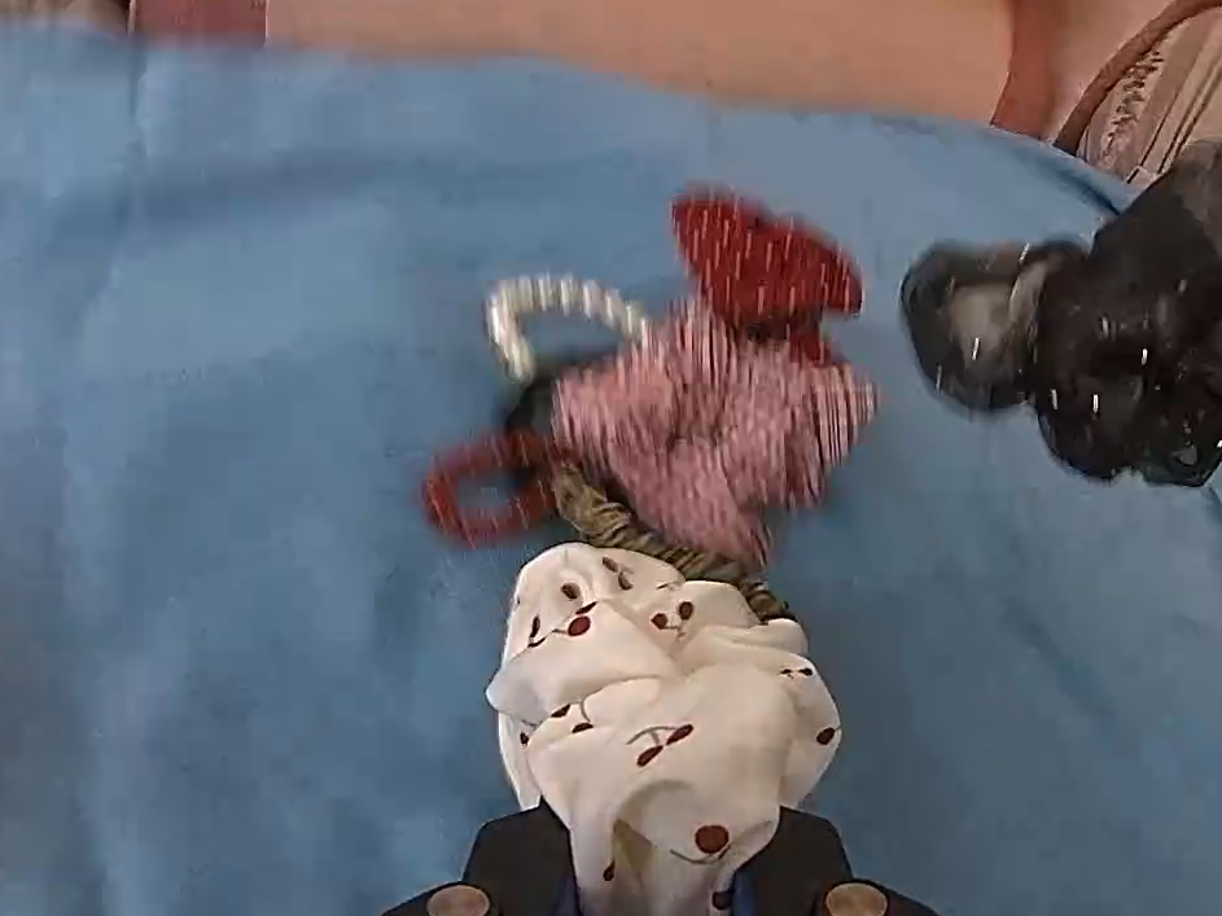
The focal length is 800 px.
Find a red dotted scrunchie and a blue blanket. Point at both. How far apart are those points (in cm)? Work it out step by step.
Red dotted scrunchie: at (762, 262), depth ≈ 24.5 cm
Blue blanket: at (145, 586), depth ≈ 16.3 cm
Difference across the image ≈ 18.7 cm
Depth difference = 24.5 − 16.3 = 8.2 cm
Total distance = √(difference across the image² + depth difference²) = √(18.7² + 8.2²) = 20.4 cm
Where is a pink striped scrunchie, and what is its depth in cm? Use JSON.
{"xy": [717, 430], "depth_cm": 22.0}
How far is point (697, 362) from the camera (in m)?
0.224
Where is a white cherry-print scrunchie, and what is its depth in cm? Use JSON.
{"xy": [665, 715], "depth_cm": 9.1}
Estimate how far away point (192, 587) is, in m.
0.168
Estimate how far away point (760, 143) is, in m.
0.446
